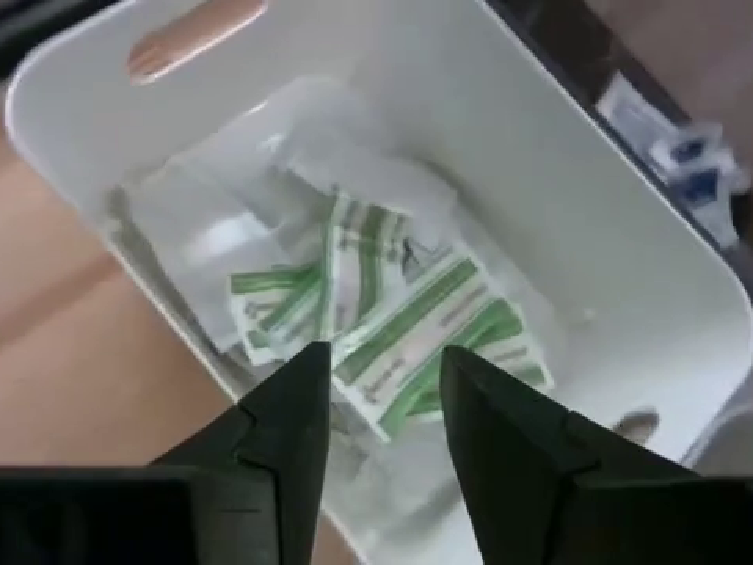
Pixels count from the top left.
Question: Left or right of the claw is the white bin near column 626, row 236?
Answer: right

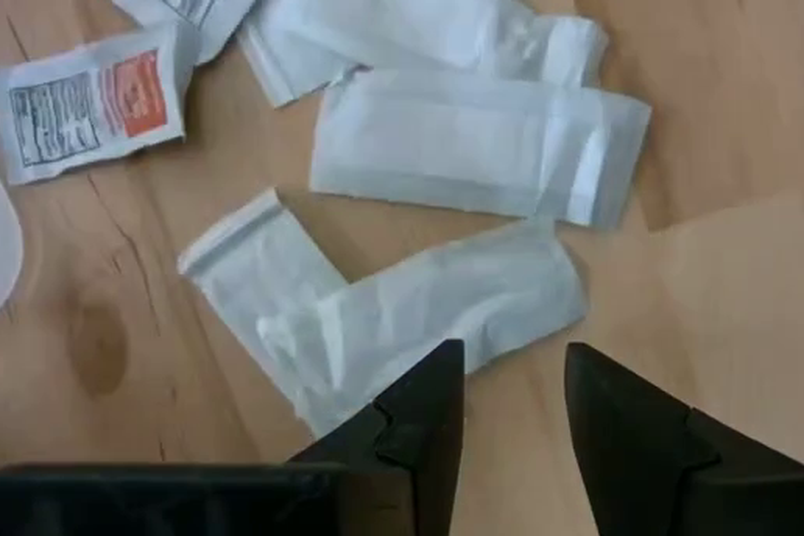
Question: Left or right of the claw is the flat white packet near column 474, row 131?
Answer: left

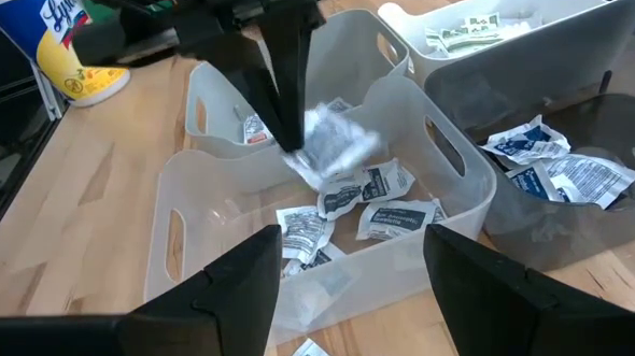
Question: Left or right of the claw is the dark bin near column 620, row 124?
Answer: right

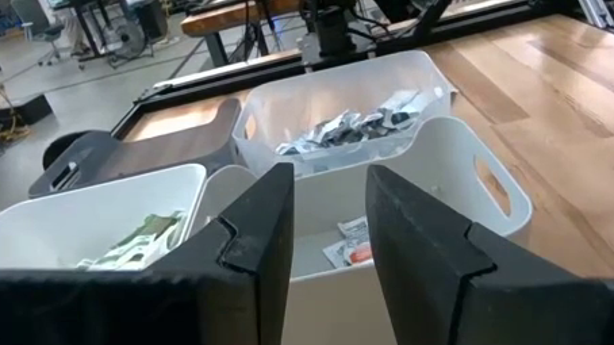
Question: Left or right of the claw is the white bin near column 444, row 168?
Answer: right

